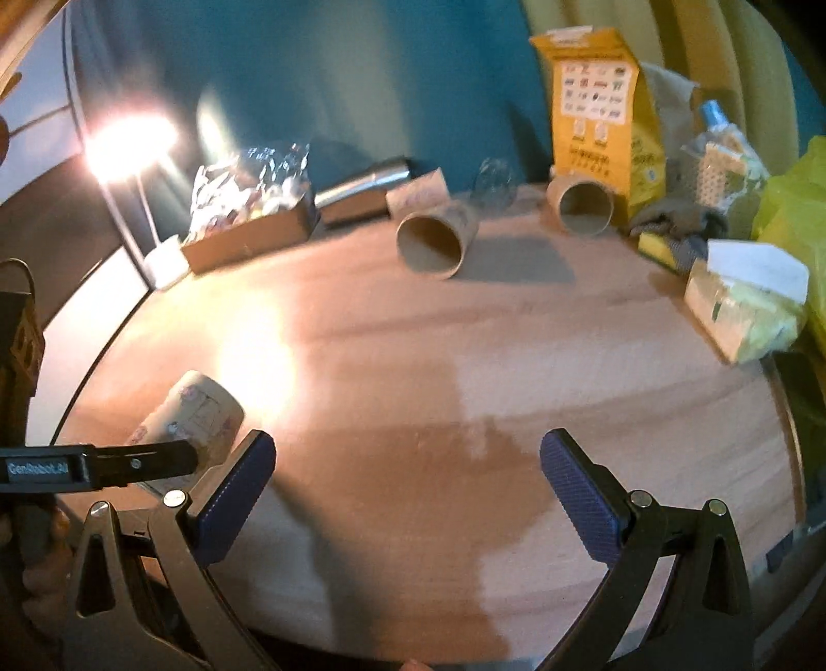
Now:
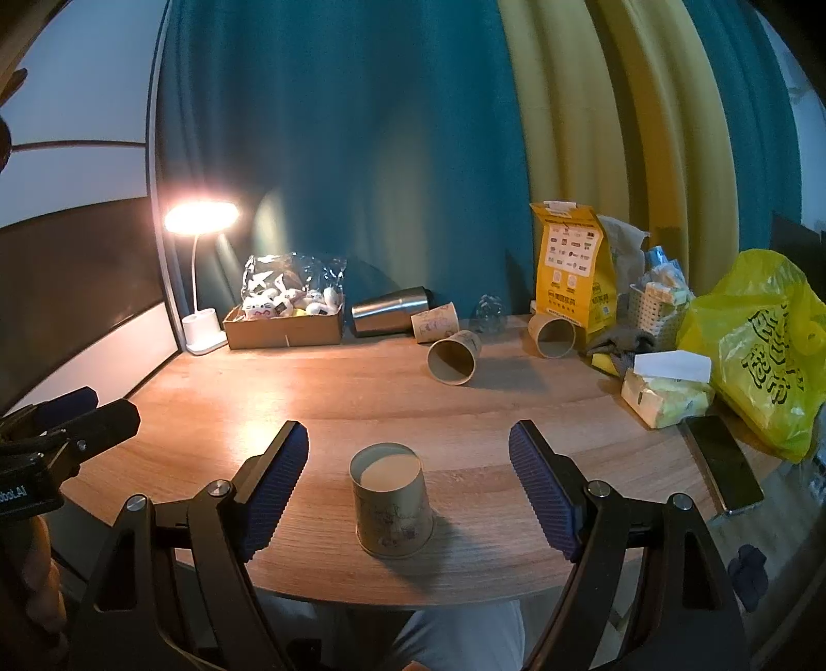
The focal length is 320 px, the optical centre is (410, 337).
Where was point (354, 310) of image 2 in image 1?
[318, 198]
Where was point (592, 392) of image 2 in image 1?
[640, 290]
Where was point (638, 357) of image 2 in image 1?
[711, 245]
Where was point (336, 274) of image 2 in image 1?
[298, 161]
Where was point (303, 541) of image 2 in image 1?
hidden
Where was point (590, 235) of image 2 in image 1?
[619, 71]
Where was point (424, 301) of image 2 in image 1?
[404, 172]
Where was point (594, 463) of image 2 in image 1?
[650, 420]
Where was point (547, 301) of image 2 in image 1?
[570, 161]
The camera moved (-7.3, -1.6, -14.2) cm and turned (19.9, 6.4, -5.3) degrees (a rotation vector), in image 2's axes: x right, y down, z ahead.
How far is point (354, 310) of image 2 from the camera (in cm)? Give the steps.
Match in image 1: (318, 198)
Lens distortion: too large to triangulate
Estimated depth ≈ 62.8 cm
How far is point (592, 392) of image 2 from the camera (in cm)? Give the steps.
Match in image 1: (640, 290)
Lens distortion: too large to triangulate
Estimated depth ≈ 41.1 cm
